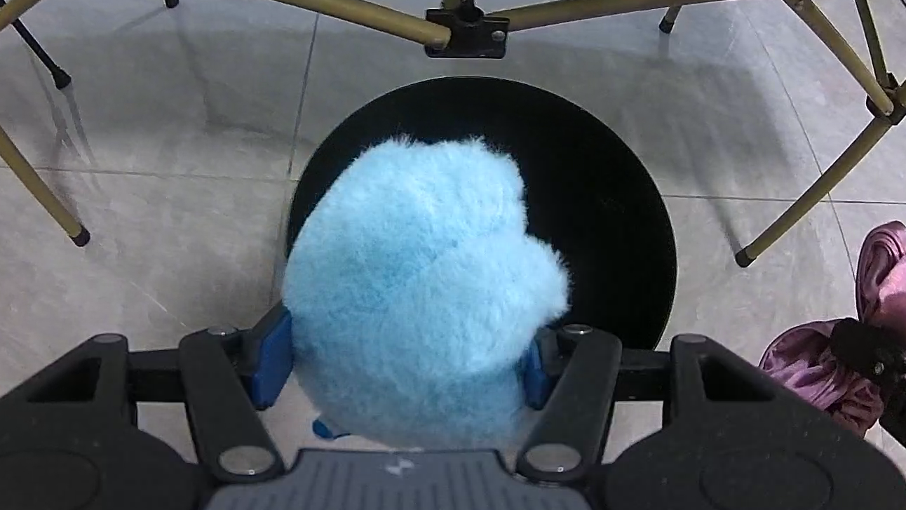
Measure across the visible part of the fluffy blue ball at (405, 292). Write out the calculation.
Physical span: about 6.9 cm
Opposite edges: (283, 290), (566, 296)
Span in pixels = sqrt((566 - 283)^2 + (296 - 290)^2) = 283 px
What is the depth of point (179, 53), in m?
0.70
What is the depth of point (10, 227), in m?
0.55
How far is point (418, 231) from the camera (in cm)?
11.7
